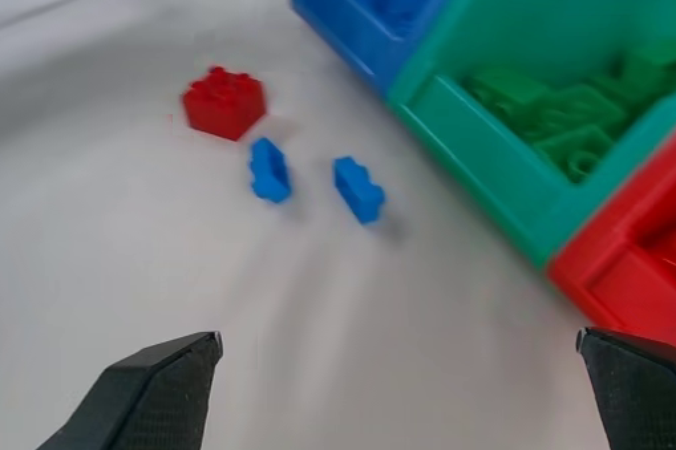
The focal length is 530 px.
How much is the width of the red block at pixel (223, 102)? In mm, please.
38

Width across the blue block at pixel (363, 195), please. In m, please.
0.015

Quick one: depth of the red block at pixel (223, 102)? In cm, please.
26.0

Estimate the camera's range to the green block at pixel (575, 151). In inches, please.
8.3

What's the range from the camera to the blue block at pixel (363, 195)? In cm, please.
22.7

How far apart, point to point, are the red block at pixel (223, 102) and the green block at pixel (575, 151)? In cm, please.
16.9

